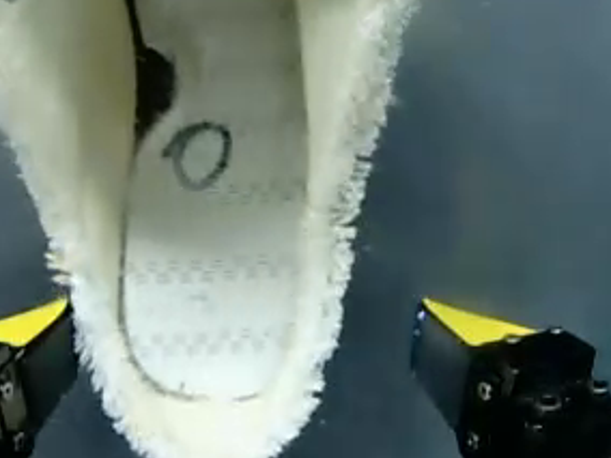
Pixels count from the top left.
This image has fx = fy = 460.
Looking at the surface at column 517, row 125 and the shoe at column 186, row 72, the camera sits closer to the shoe at column 186, row 72.
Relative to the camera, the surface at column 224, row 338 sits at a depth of 6 inches.
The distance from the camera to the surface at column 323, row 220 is 4 inches.
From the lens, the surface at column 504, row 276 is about 7 inches away.
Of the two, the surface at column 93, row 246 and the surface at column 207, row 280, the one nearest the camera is the surface at column 93, row 246.
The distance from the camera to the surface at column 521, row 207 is 7 inches.
